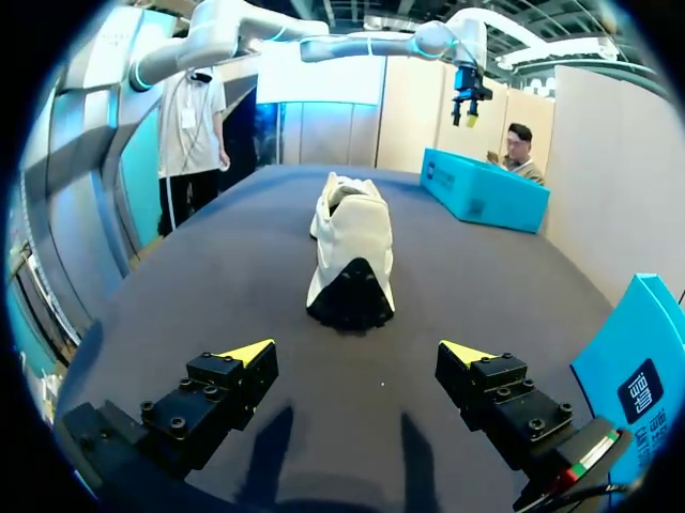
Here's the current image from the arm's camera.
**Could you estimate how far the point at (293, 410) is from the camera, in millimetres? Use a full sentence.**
From where the picture was taken, the point at (293, 410) is about 140 millimeters away.

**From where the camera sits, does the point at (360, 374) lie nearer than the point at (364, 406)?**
No

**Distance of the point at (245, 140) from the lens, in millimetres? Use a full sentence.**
The picture puts the point at (245, 140) at a depth of 1779 millimeters.

